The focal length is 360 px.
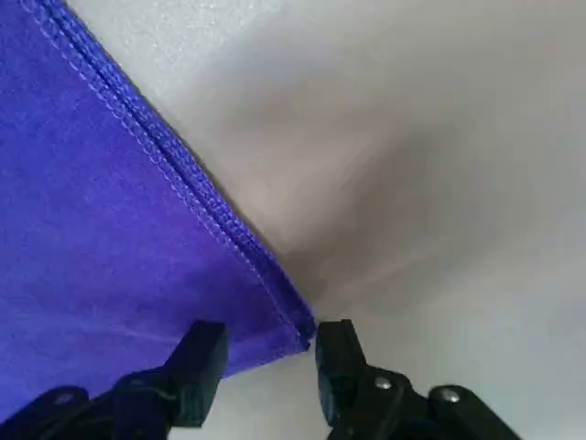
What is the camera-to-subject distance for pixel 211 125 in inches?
5.35

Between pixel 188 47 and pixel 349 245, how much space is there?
0.101 meters

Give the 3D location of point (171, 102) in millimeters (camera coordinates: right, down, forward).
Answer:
(-47, -46, 132)

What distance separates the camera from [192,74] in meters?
0.128

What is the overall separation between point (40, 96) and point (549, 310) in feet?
0.799

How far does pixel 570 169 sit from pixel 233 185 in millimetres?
138

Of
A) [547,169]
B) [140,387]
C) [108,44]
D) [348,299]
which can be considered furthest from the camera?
[348,299]

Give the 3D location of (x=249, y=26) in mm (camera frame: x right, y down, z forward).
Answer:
(-16, -68, 121)

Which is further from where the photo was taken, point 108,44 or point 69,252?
point 69,252

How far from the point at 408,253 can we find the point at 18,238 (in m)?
0.175

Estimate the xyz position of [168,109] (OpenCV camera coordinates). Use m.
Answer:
(-0.048, -0.043, 0.133)

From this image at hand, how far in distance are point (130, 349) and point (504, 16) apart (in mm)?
218

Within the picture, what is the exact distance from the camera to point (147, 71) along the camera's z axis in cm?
12.8

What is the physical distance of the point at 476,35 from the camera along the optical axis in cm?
12.2

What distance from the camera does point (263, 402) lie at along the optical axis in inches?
8.06

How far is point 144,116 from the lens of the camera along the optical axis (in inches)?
5.18

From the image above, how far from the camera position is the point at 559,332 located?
0.598 ft

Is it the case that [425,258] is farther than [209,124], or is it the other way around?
[425,258]

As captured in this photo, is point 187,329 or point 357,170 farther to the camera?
point 187,329

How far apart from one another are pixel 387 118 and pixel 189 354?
0.110m

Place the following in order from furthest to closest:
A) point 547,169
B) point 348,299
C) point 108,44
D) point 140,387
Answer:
point 348,299 → point 547,169 → point 108,44 → point 140,387

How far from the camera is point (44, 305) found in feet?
0.562

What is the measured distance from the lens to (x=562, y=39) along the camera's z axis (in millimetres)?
123
